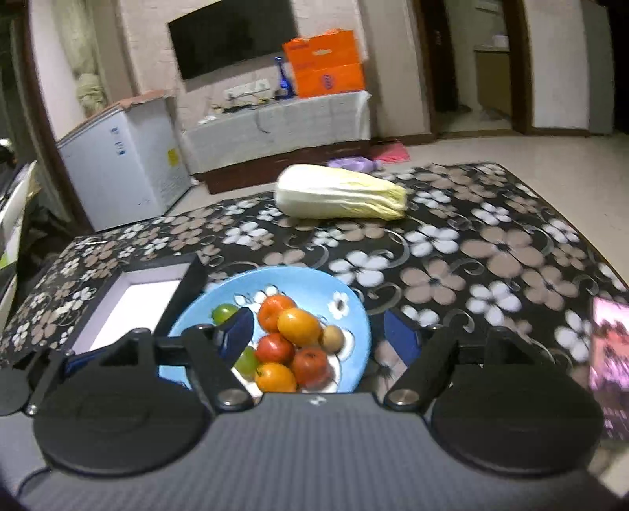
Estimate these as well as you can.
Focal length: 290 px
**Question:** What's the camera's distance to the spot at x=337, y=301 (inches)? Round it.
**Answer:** 11 in

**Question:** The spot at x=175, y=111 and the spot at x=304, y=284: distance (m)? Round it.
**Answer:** 2.32 m

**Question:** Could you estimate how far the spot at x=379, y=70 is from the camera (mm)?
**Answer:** 1786 mm

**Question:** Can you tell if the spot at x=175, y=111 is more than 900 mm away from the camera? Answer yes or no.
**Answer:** yes

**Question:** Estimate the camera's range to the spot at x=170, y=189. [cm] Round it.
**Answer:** 198 cm

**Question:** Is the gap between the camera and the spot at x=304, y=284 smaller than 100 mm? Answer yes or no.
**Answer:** no

